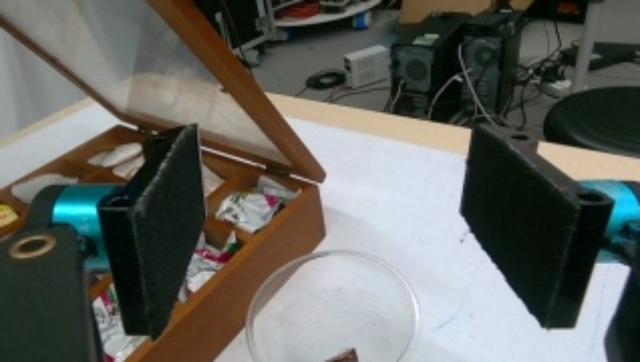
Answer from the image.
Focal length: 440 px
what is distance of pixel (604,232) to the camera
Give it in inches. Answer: I'd estimate 3.0 inches.
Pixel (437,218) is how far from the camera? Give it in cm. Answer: The camera is 35.0 centimeters from pixel (437,218).
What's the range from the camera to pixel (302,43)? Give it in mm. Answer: About 2873 millimeters from the camera.
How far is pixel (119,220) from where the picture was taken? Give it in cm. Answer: It's roughly 7.3 centimeters from the lens.
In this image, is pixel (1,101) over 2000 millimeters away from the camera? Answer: No
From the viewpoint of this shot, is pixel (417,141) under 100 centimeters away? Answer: Yes
